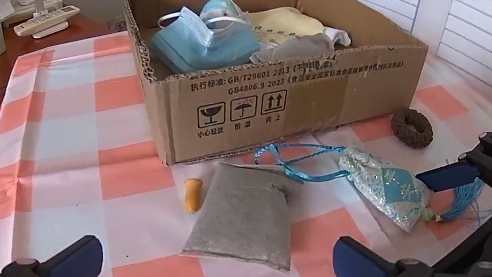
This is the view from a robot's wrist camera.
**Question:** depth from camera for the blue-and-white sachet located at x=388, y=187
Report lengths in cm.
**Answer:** 22.9 centimetres.

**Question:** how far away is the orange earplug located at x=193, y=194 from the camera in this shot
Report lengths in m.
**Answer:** 0.240 metres.

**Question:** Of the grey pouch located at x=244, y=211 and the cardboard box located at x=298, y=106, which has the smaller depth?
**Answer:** The grey pouch.

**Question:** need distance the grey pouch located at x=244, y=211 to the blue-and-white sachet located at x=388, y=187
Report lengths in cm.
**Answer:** 10.5 centimetres.

